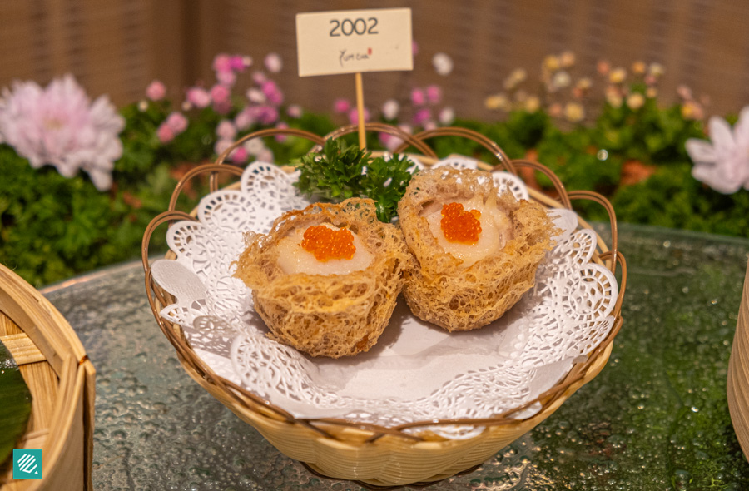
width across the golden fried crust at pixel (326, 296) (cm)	5.9
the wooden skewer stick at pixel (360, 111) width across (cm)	0.3
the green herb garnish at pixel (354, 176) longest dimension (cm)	4.8
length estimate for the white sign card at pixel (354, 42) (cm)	4.7
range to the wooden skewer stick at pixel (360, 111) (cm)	41.4
